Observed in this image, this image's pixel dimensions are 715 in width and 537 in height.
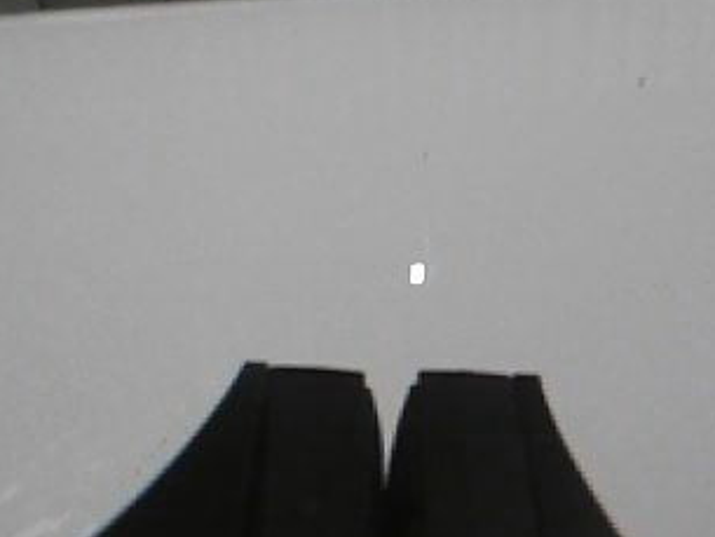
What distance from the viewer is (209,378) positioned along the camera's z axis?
51.4 centimetres

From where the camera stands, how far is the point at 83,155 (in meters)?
0.677

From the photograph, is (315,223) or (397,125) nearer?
(315,223)

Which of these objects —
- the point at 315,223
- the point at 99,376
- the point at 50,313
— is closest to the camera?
the point at 99,376

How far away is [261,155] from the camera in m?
0.669

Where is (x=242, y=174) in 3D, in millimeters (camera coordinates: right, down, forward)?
(-65, -53, 653)

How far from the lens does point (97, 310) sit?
1.829ft

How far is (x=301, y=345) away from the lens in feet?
1.735

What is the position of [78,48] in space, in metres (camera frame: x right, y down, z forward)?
(-0.192, -0.152, 0.793)

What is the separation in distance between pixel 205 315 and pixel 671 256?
0.762 ft

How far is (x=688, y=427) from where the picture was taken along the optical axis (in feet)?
1.565

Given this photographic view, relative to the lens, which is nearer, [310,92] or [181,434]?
[181,434]

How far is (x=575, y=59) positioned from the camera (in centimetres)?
75.2

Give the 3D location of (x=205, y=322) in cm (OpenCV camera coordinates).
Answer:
(-7.2, 2.5, 54.6)

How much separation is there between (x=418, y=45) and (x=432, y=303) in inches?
11.11

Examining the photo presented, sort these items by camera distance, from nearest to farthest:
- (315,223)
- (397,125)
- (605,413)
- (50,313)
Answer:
(605,413) → (50,313) → (315,223) → (397,125)

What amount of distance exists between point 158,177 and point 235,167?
0.044 m

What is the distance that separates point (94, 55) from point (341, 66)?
171 millimetres

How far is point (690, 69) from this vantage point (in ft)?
2.407

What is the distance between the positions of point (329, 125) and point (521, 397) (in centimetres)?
59.2

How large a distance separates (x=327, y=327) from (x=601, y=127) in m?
0.239

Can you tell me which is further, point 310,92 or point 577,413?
point 310,92

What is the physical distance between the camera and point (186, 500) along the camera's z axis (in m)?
0.093
